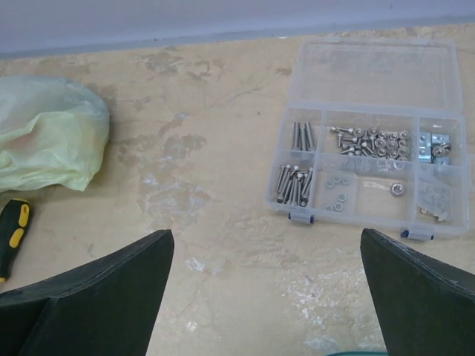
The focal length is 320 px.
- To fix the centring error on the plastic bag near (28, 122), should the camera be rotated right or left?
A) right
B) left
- B
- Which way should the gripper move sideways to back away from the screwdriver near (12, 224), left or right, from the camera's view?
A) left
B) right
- B
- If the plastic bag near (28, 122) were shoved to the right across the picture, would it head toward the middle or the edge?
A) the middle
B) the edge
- A
